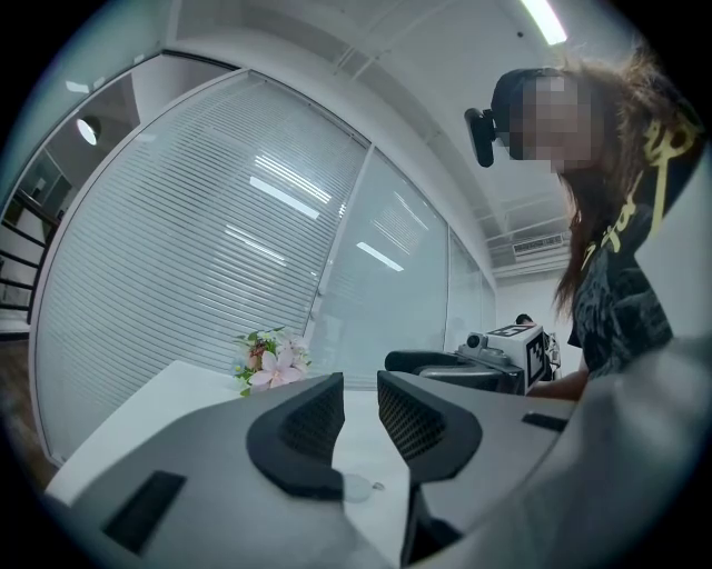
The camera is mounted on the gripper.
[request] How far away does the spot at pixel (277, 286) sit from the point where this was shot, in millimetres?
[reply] 605 mm.
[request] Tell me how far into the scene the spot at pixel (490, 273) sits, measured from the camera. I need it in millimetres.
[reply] 2400 mm.
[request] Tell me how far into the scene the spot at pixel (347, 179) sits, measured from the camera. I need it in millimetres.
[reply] 882 mm.
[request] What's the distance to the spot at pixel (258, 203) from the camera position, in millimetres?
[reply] 598 mm.
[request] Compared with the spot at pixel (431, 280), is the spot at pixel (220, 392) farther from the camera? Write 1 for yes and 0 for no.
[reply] 0
